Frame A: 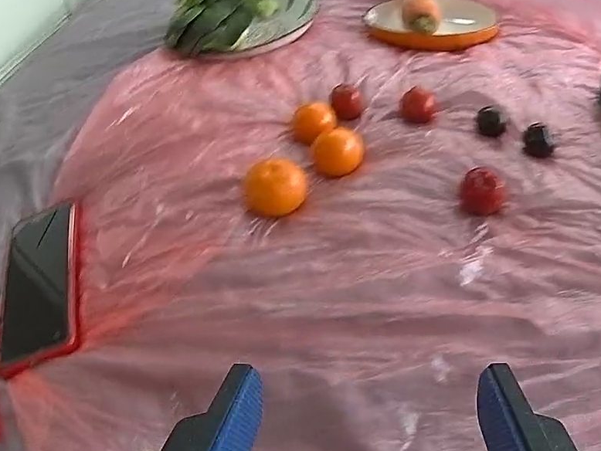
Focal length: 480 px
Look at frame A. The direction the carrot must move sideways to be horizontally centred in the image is left.
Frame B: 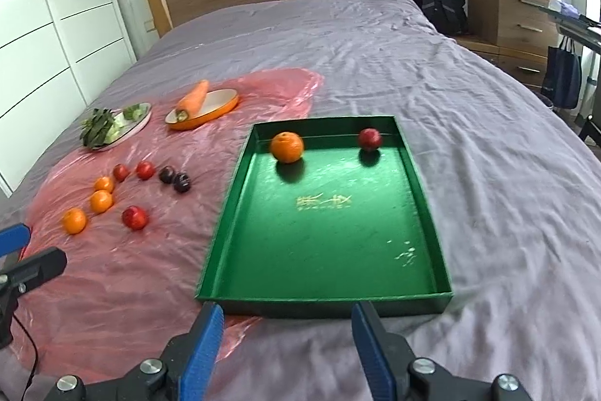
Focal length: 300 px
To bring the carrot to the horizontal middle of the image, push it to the right.
